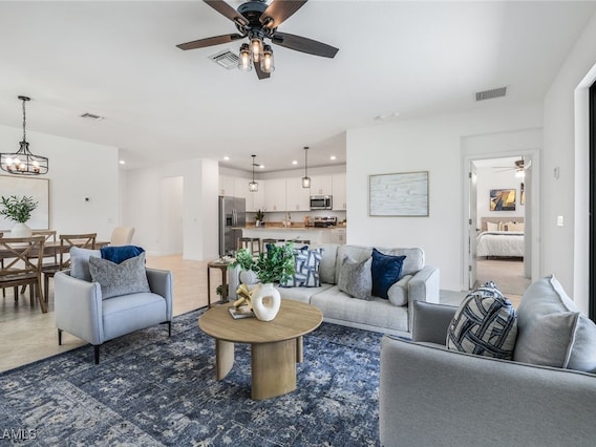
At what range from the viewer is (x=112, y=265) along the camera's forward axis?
2691 millimetres

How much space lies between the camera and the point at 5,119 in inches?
185

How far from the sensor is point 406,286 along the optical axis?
2.65 meters

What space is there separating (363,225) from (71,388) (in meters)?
4.37

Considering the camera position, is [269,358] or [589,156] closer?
[269,358]

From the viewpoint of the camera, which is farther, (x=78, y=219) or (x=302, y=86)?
(x=78, y=219)

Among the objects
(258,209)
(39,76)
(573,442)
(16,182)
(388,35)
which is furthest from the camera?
(258,209)

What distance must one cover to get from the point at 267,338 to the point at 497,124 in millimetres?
4499

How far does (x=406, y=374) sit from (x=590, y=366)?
2.00ft

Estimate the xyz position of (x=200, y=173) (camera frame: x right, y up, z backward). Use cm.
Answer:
(-250, 128, -774)

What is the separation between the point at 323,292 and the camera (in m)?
3.04

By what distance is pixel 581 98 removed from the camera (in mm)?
2679

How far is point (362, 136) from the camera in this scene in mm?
5258

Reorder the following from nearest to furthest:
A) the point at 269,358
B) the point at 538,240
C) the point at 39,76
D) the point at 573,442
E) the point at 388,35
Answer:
the point at 573,442, the point at 269,358, the point at 388,35, the point at 39,76, the point at 538,240

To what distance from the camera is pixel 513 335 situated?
1.22 m

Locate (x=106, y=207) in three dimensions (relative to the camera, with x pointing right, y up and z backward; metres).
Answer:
(-4.11, 0.35, -6.47)

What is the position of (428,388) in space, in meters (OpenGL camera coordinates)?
(0.50, -0.63, -1.14)

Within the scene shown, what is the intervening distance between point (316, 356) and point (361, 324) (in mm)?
513

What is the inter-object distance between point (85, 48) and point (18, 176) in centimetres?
385

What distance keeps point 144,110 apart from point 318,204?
207 inches

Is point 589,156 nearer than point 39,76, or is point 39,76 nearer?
point 589,156

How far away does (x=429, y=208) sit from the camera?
4759 mm

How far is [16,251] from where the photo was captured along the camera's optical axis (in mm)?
3561
